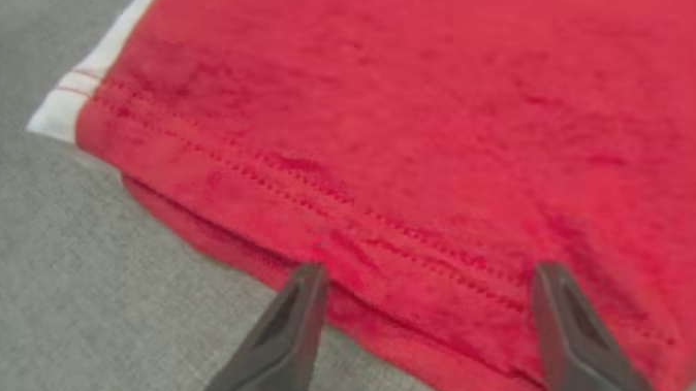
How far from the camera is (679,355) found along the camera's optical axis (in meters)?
0.080

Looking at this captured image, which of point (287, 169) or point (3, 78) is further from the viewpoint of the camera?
point (3, 78)

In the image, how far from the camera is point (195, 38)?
0.122m

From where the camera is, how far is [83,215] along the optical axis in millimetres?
155

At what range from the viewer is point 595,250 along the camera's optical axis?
91mm

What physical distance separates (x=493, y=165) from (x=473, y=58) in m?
0.026

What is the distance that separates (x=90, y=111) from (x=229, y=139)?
0.112ft

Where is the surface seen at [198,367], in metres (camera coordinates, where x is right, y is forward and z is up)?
(-0.033, 0.114, -0.038)

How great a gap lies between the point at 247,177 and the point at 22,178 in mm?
97

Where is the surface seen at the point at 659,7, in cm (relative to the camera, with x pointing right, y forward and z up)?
(6.8, 10.6, 4.2)

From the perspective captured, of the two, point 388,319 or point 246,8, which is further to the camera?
point 246,8

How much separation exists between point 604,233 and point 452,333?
3.5 cm

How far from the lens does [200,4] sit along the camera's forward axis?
0.125 metres

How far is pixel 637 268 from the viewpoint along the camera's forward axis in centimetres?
8.8

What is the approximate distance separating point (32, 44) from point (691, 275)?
0.249 metres

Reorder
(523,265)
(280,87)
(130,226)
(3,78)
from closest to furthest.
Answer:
(523,265), (280,87), (130,226), (3,78)

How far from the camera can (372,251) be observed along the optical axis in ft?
0.345

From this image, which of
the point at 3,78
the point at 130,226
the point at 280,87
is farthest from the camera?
the point at 3,78

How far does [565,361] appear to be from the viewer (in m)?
0.073

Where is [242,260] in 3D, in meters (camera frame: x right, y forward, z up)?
(-0.025, 0.125, -0.016)

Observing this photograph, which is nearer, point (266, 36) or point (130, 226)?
point (266, 36)

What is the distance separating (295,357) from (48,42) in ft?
0.661

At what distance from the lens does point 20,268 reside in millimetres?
149
